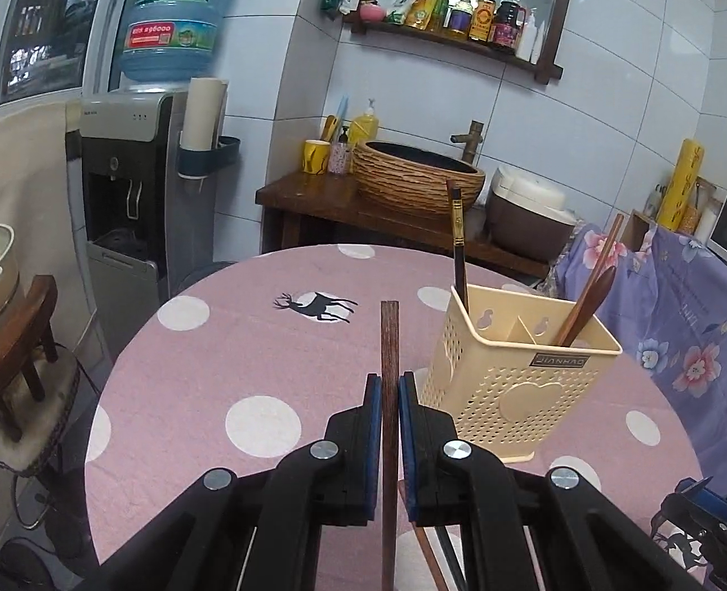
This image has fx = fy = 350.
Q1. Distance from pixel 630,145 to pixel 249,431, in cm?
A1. Around 147.7 cm.

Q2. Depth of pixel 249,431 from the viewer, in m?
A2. Around 0.281 m.

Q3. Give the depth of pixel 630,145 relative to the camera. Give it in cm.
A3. Around 93.8 cm.

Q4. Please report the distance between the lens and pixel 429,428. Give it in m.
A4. Around 0.088 m.

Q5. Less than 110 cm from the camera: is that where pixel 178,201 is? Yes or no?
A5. Yes.

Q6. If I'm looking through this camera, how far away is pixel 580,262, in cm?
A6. Around 77.5 cm.

